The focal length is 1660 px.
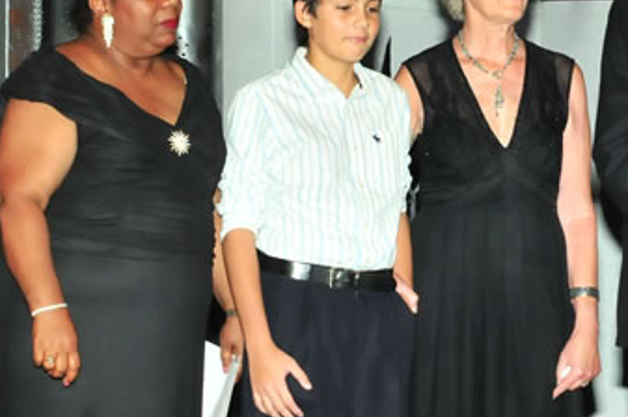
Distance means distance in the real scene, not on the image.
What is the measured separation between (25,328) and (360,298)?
672 millimetres

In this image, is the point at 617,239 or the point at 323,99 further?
the point at 617,239

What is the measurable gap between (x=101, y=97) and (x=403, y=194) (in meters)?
0.70

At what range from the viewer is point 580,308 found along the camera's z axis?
3.58 m

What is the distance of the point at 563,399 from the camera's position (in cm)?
357

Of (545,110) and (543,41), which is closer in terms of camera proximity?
(545,110)

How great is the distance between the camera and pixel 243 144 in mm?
3383

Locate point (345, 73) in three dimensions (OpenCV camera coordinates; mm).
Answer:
(67, -284, 3494)

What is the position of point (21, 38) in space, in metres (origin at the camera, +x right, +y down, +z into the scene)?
(-0.86, -0.50, 4.99)

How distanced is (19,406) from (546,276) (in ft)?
3.75

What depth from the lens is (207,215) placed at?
332 cm

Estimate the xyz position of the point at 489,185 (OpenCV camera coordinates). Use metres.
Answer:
(0.37, -0.05, 3.54)

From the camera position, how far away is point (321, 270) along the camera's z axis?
3360mm

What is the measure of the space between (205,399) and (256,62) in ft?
6.00

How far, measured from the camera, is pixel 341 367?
11.1ft

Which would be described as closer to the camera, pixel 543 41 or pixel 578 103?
pixel 578 103

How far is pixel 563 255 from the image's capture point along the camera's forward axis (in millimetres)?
3600

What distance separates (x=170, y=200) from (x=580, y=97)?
100 centimetres

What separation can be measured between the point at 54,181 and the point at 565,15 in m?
2.58

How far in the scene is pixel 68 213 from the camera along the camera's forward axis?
3.18m

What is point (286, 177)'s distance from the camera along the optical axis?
3.37m
